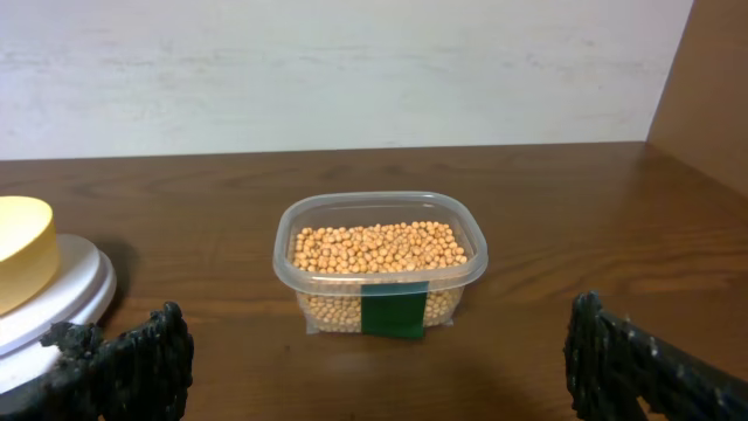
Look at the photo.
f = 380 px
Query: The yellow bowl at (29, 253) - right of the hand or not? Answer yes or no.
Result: no
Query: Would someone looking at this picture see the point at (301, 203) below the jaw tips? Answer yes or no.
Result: no
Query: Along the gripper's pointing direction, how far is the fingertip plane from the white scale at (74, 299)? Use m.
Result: approximately 0.155m
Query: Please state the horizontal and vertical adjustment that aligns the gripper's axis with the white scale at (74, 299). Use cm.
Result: left by 22.4cm; down by 10.9cm
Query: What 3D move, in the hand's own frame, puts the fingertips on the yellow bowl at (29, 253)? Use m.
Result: left by 0.241m; down by 0.067m; forward by 0.154m
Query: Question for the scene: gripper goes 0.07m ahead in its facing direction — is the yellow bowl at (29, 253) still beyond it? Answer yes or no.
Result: yes
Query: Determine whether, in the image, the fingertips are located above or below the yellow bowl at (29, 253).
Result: below
